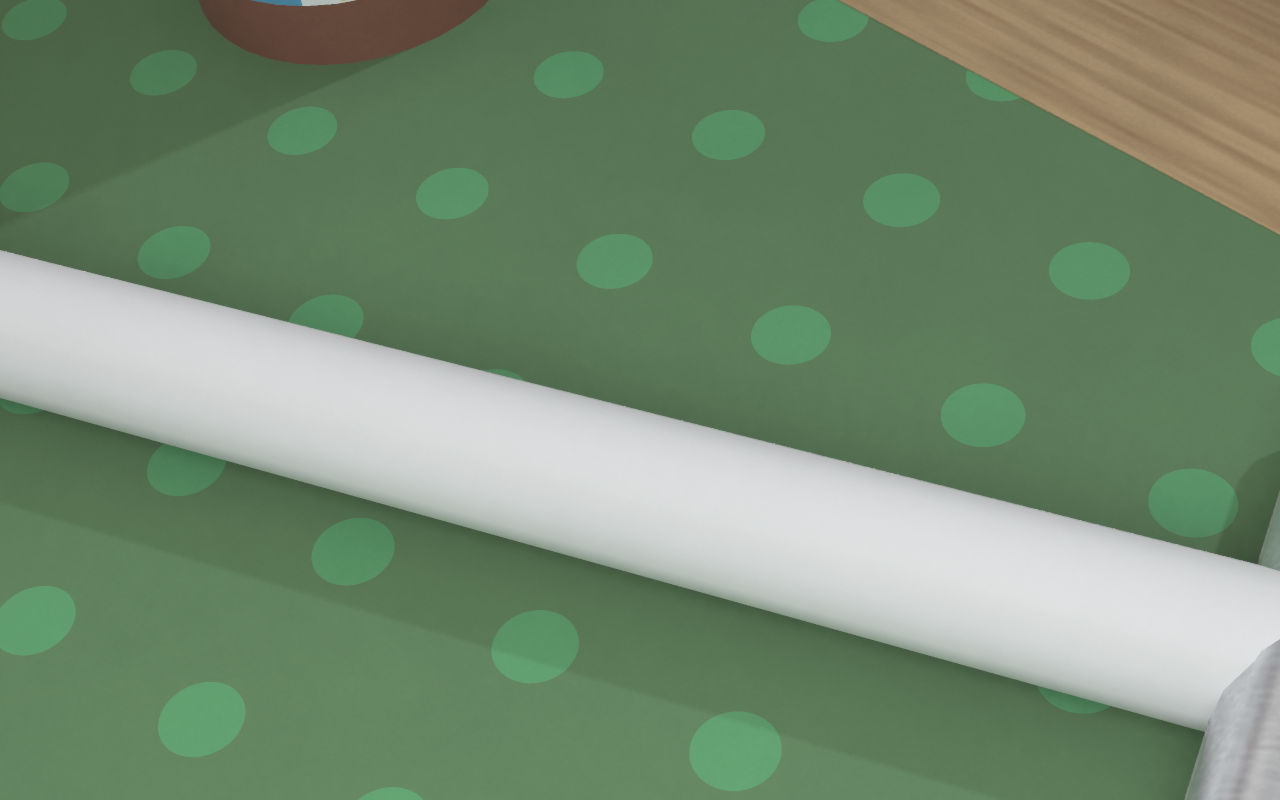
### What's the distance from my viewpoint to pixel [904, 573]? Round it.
About 32 cm.

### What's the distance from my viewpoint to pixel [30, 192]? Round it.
About 43 cm.

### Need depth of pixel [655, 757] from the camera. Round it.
About 33 cm.

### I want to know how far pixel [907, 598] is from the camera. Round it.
About 32 cm.

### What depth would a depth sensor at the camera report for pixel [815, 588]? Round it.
About 33 cm.

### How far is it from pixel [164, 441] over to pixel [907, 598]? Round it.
About 13 cm.

